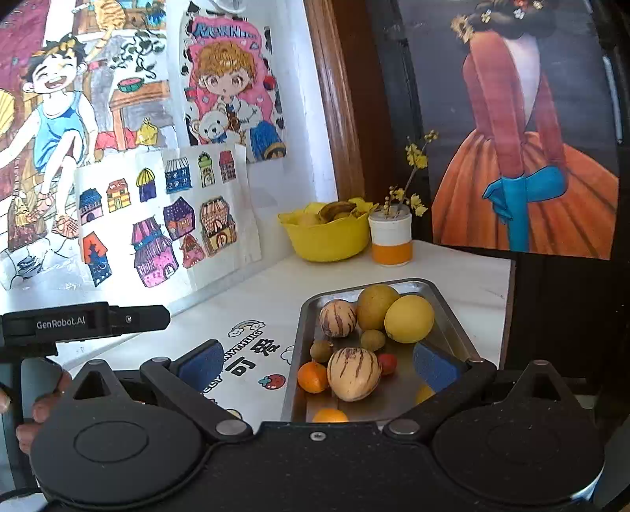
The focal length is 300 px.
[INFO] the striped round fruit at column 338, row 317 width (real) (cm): 4.5
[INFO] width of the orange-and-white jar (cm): 7.2
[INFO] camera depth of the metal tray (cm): 25.8
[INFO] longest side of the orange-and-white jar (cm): 10.4
